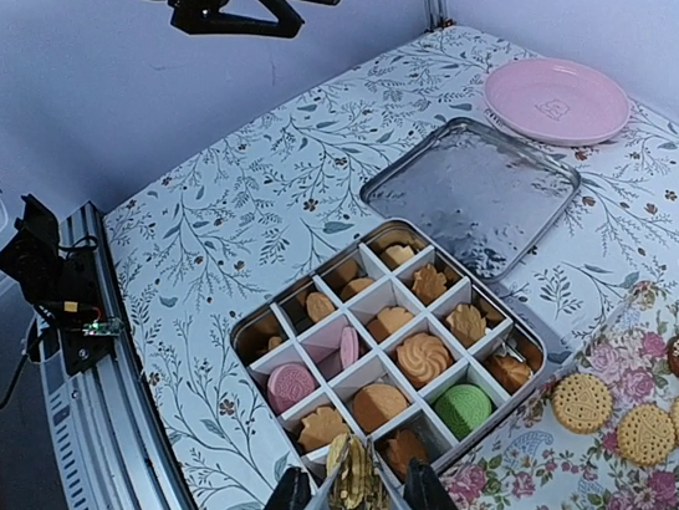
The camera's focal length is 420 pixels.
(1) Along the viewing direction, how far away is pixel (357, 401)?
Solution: About 30.9 cm
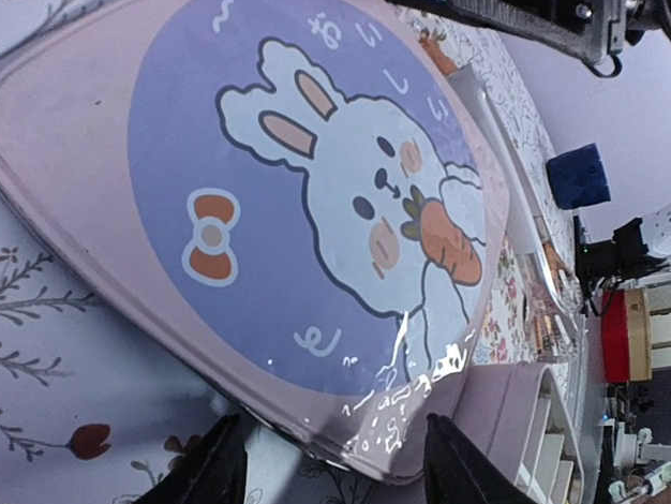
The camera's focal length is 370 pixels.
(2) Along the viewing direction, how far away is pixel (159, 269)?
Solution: About 7.5 cm
